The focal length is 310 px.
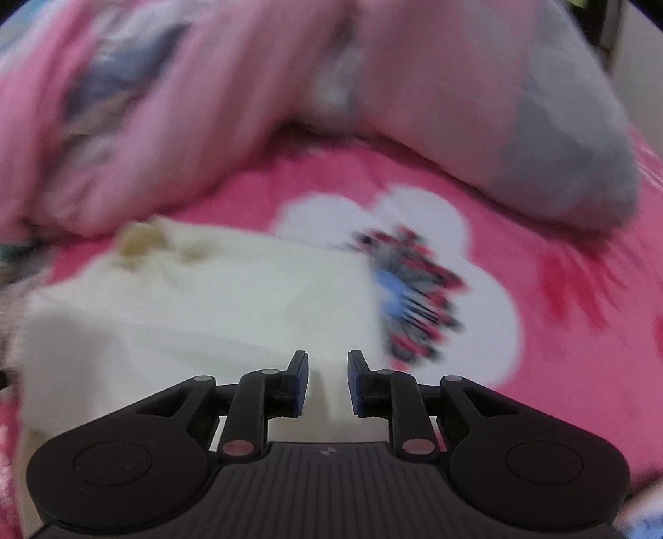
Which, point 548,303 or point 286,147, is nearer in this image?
point 548,303

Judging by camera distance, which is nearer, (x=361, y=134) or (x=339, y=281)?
(x=339, y=281)

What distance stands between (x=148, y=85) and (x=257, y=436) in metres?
0.377

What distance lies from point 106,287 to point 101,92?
236 millimetres

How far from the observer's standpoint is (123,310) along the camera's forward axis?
271 mm

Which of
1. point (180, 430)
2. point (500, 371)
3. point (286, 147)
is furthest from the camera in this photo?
point (286, 147)

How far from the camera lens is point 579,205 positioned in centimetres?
22.1

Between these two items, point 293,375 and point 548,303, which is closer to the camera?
point 293,375

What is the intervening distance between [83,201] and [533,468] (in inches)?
18.05

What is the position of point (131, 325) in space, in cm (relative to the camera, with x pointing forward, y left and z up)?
(26.0, 19.9, -4.0)

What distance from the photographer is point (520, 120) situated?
0.199 m

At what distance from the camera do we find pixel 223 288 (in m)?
0.268

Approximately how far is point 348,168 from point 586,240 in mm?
293

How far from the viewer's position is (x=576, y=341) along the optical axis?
21.3 centimetres

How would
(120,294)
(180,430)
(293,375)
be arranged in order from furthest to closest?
(120,294) → (293,375) → (180,430)

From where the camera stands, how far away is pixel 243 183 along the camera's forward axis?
343 mm

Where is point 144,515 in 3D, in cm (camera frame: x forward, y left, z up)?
(3.6, 3.4, -4.2)

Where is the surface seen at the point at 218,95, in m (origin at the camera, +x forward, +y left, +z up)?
(0.255, 0.113, 0.193)

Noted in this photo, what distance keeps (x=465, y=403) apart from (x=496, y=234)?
9.86 inches

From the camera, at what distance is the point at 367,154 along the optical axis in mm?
345

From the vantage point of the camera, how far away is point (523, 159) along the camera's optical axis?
0.732 ft

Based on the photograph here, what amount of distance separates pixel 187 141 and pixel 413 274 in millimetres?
271

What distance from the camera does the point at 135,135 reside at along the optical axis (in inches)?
10.07
